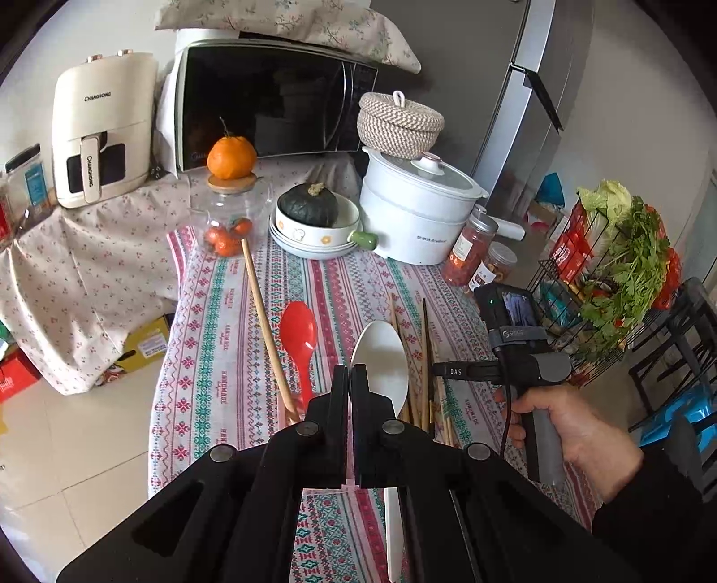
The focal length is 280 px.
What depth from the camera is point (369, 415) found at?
91 millimetres

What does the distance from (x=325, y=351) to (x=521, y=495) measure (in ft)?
1.046

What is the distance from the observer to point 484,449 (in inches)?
2.58

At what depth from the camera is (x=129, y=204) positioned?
1.259ft

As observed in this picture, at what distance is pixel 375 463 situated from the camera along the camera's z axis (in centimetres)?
7.0

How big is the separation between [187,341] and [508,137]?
78.2 cm

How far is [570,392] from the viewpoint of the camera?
0.183 metres

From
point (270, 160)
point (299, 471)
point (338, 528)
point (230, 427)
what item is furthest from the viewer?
point (270, 160)

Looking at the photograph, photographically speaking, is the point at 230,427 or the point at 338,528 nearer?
the point at 338,528

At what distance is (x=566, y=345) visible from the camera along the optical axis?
482mm

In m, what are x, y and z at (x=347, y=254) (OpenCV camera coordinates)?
(-0.006, -0.092, 0.518)

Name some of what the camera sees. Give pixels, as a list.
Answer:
- glass jar (229, 219)
- long wooden stick (262, 314)
- red spoon (298, 340)
- white spoon (381, 354)

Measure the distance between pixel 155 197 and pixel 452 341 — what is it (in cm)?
61.8

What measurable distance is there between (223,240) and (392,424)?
17.06 inches

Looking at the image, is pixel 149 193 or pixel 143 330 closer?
pixel 149 193

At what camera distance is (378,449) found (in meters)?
0.076

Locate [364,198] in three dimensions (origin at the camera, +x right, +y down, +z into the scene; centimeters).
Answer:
(2.6, -20.1, 50.4)

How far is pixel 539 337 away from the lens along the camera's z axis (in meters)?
0.243
